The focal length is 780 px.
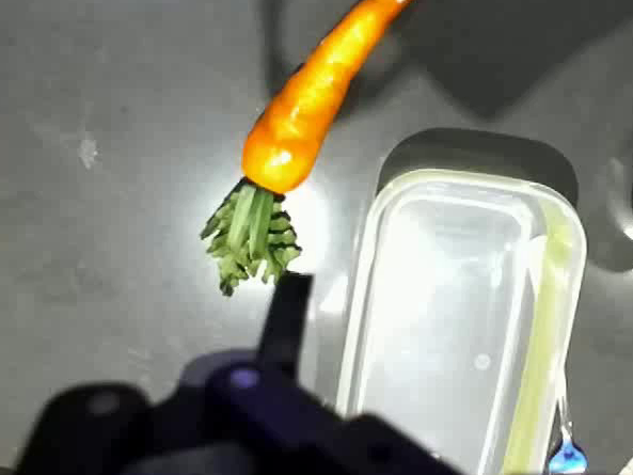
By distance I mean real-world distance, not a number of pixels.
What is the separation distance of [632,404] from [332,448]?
1.445 feet

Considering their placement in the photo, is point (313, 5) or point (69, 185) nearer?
point (313, 5)

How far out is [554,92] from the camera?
0.440 metres

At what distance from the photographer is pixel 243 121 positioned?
45.4 centimetres

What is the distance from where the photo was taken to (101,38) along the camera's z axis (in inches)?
17.62

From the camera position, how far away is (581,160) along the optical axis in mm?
448

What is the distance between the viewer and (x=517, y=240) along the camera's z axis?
0.452 metres

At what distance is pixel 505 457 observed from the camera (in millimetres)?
481

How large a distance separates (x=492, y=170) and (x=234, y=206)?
151 millimetres

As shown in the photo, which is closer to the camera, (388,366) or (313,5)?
(313,5)

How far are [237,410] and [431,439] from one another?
1.309ft

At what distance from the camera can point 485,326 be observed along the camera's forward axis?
0.470m

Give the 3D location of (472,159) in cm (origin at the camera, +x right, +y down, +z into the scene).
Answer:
(9.1, -4.6, 45.2)

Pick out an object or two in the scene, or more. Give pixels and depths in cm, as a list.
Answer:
- yellow-green rectangular container (559,301): 41.7 cm

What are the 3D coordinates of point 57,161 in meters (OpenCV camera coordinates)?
(-0.148, -0.044, 0.465)

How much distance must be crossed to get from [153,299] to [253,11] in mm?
180

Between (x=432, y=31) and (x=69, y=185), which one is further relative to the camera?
(x=69, y=185)

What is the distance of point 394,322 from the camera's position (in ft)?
1.546
